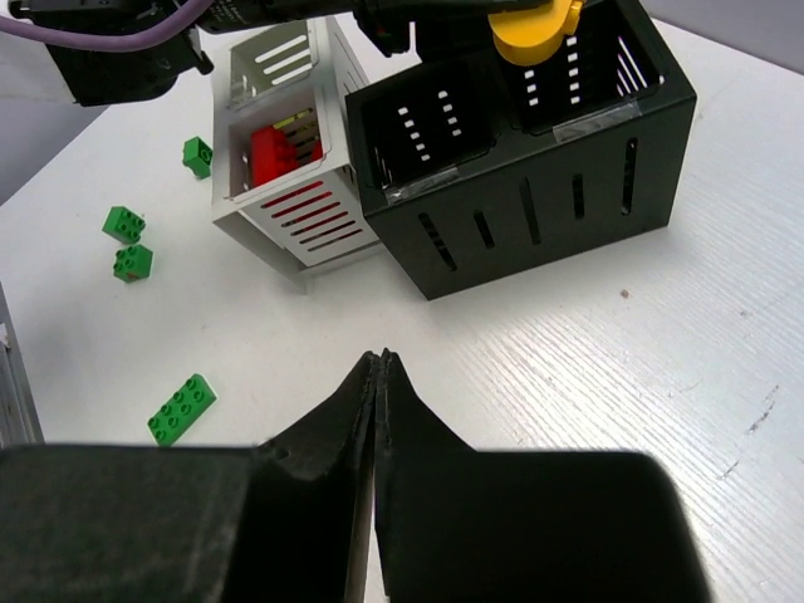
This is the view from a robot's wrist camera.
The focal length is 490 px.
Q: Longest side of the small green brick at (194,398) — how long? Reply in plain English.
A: Measured end to end, the small green brick at (194,398) is approximately 2.6 inches.
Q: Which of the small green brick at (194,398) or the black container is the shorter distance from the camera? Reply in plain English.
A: In the comparison between the small green brick at (194,398) and the black container, the closer to the camera is the black container.
